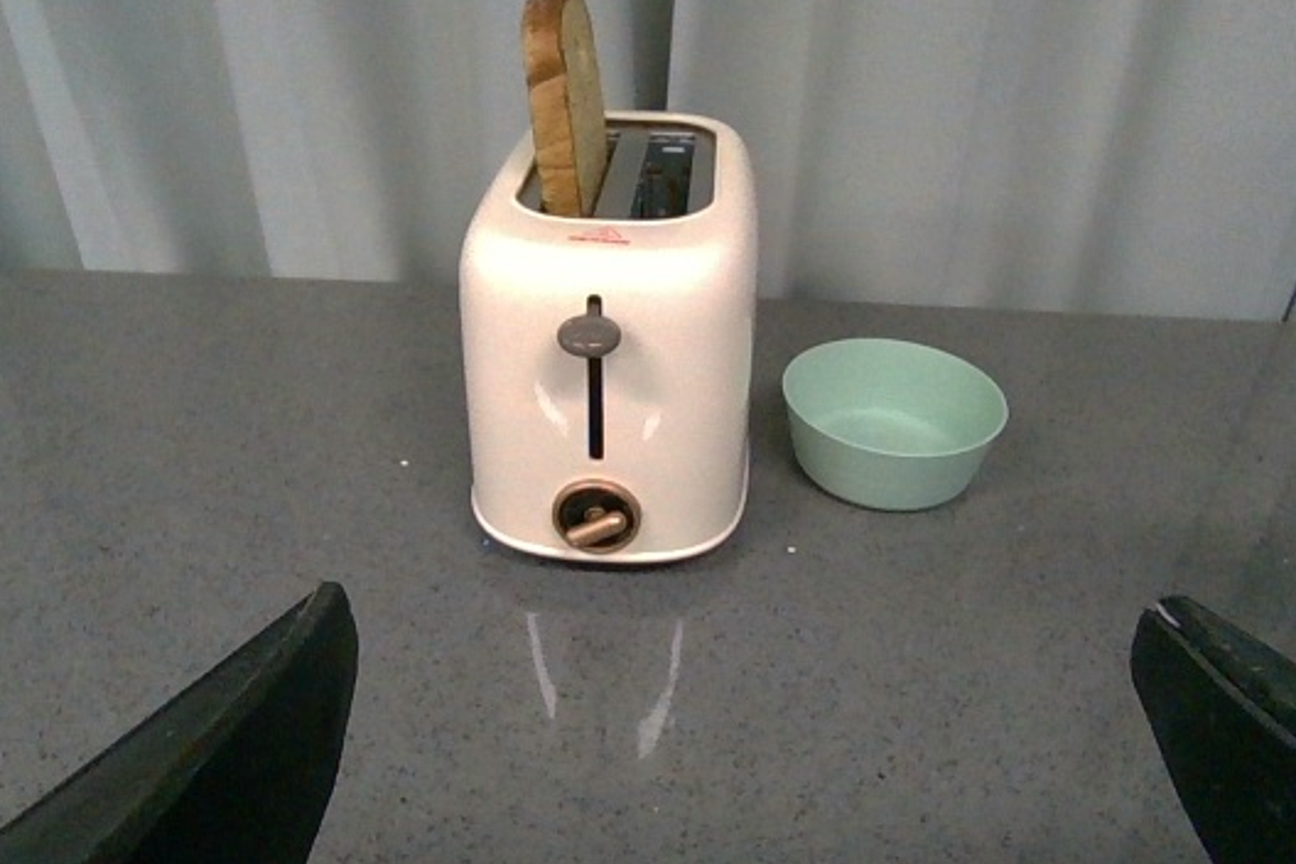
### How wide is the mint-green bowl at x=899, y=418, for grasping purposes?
It's about 11.1 centimeters across.

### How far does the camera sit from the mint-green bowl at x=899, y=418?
Approximately 57.1 centimeters.

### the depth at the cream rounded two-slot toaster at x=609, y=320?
Maybe 37.6 centimeters.

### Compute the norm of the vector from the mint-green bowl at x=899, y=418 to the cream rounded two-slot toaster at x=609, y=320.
Close to 25.6 centimeters.

